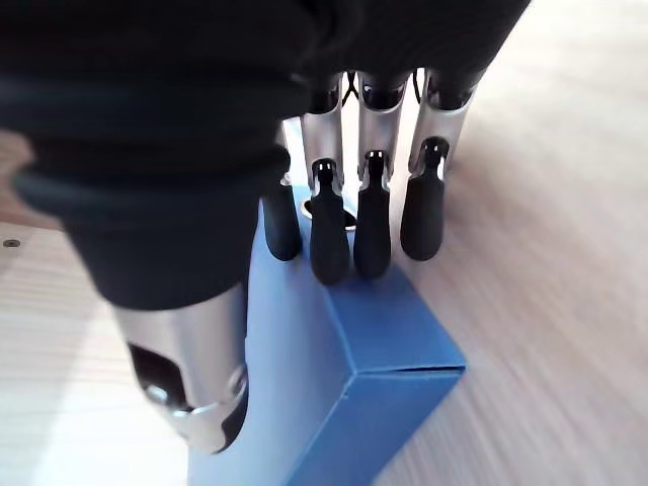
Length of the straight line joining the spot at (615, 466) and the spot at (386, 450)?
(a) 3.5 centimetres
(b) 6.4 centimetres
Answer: b
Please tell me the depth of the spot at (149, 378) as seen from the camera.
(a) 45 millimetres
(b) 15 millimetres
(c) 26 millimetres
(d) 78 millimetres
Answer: d
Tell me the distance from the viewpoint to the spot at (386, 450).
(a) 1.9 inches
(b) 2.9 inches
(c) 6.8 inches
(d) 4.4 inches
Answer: d
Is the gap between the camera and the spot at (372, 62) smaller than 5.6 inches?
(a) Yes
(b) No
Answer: a
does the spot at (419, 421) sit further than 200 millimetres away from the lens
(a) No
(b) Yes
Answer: a
